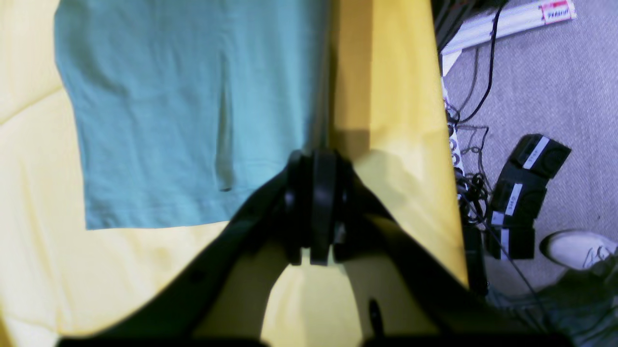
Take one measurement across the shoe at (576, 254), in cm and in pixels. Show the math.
Actual size ≈ 11.6 cm
Edges: (574, 269), (581, 230)
Size in pixels = √((581 − 574)² + (269 − 230)²) = 40 px
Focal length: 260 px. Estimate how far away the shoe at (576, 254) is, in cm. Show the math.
Depth = focal length × actual size / size in pixels = 260 × 11.6 / 40 = 75.4 cm
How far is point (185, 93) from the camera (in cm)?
19.2
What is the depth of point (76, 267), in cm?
25.6
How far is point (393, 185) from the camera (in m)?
0.170
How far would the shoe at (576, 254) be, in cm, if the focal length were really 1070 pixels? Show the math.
Depth = focal length × actual size / size in pixels = 1070 × 11.6 / 40 = 310.3 cm
